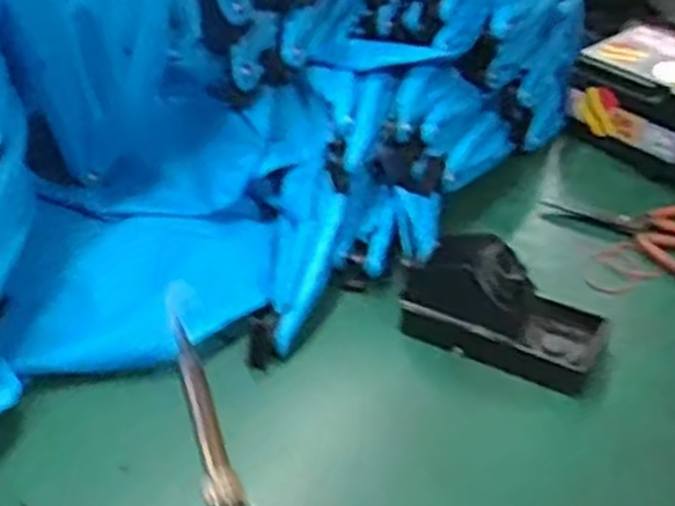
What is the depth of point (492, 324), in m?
0.643
